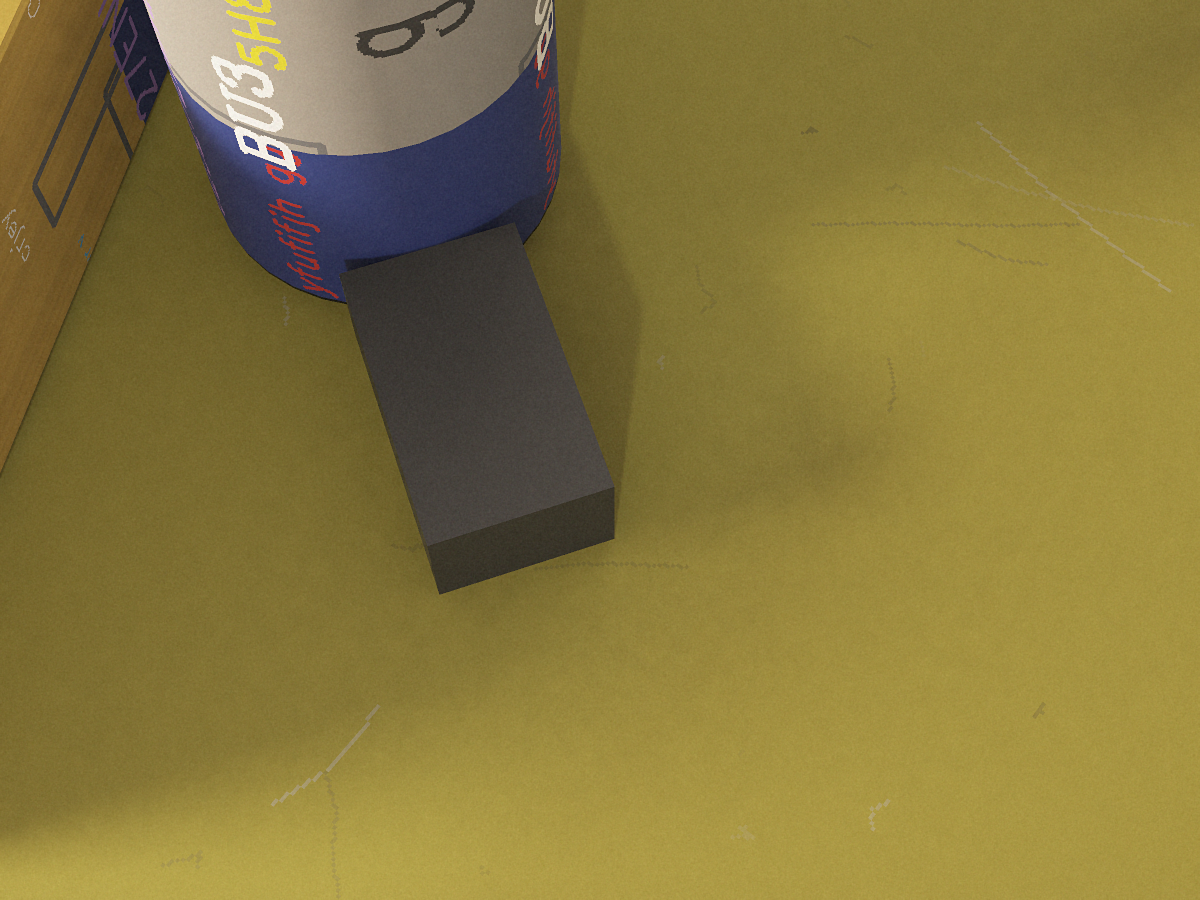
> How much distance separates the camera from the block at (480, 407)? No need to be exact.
299 mm
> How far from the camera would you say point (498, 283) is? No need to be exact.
309 mm
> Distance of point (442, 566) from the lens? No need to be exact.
298 mm
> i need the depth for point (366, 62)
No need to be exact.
264 mm
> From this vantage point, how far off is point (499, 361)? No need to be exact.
302 mm
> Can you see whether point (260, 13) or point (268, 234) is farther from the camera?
point (268, 234)
